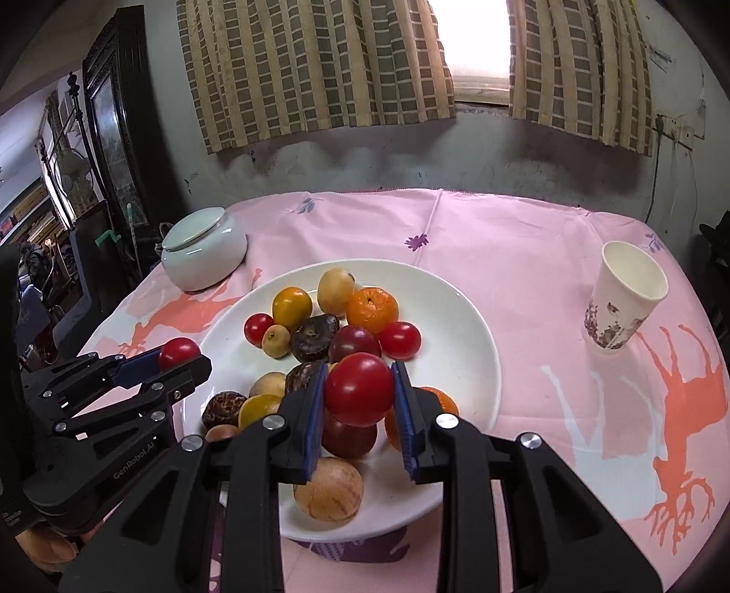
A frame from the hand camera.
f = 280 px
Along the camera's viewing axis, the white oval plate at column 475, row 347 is 0.199 m out.
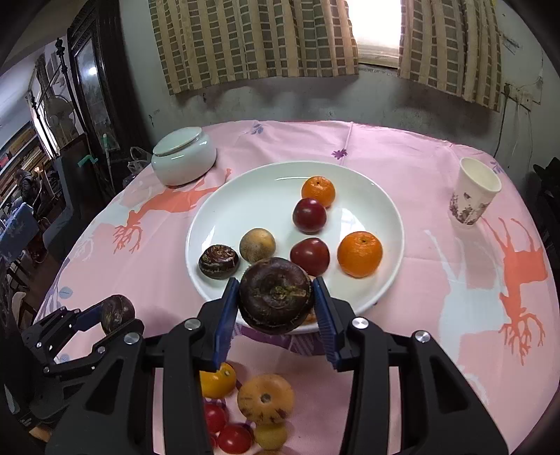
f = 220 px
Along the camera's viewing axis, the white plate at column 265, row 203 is 0.305 m out.
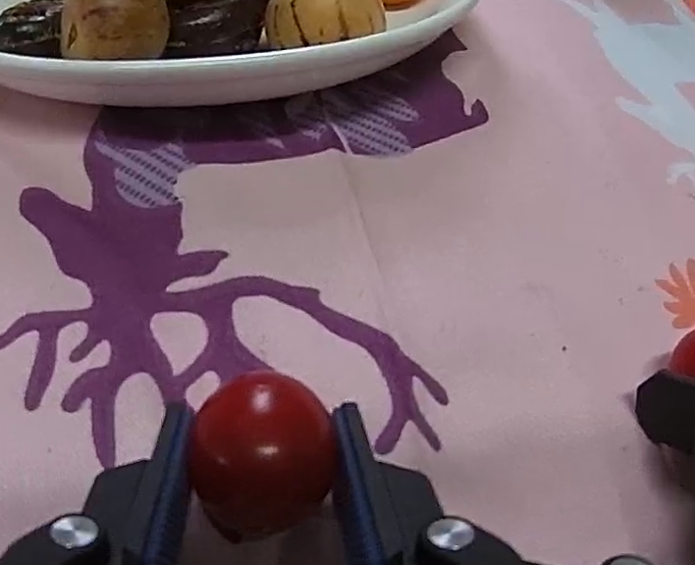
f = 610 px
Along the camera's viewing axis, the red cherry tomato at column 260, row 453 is 0.101 m out.
